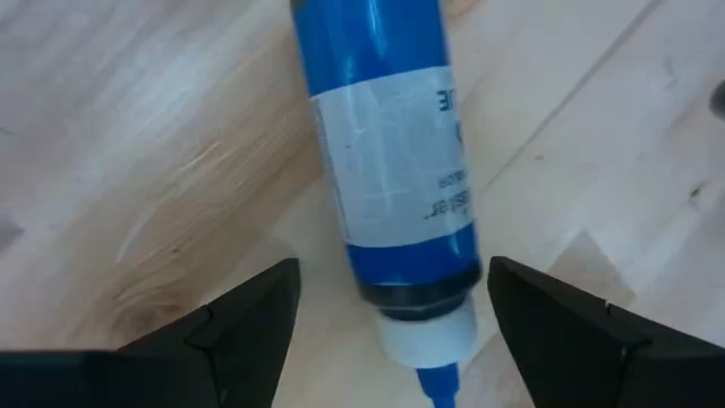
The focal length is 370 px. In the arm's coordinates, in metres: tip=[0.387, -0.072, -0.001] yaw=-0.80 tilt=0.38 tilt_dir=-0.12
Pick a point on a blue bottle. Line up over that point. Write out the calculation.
Blue bottle: pixel (374, 51)
Where the gripper would land: (398, 271)
Gap right in the image ≈ -0.016 m
Gap up in the image ≈ 0.054 m
Image right, in the arm's axes = (cos(yaw), sin(yaw)) = (cos(-0.80), sin(-0.80)) = (0.697, -0.717)
Image up, in the arm's axes = (-sin(yaw), cos(yaw)) = (0.717, 0.697)
Move = gap right · image right + gap up · image up = -0.016 · (0.697, -0.717) + 0.054 · (0.717, 0.697) = (0.028, 0.049) m
Goal = tip + move = (0.387, -0.072) + (0.028, 0.049) = (0.415, -0.023) m
Distance to move = √(0.028² + 0.049²) = 0.056 m
Lined up before the move (within 0.02 m)? 0.056 ≥ 0.02, so no
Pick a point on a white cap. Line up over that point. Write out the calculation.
White cap: pixel (428, 343)
Where the gripper would land: (398, 271)
Gap right in the image ≈ 0.000 m
Gap up in the image ≈ -0.014 m
Image right, in the arm's axes = (cos(yaw), sin(yaw)) = (cos(-0.80), sin(-0.80)) = (0.697, -0.717)
Image up, in the arm's axes = (-sin(yaw), cos(yaw)) = (0.717, 0.697)
Move = gap right · image right + gap up · image up = 0.000 · (0.697, -0.717) + (-0.014) · (0.717, 0.697) = (-0.010, -0.010) m
Goal = tip + move = (0.387, -0.072) + (-0.010, -0.010) = (0.377, -0.082) m
Distance to move = √((-0.010)² + (-0.010)²) = 0.014 m
Lined up before the move (within 0.02 m)? 0.014 < 0.02, so yes
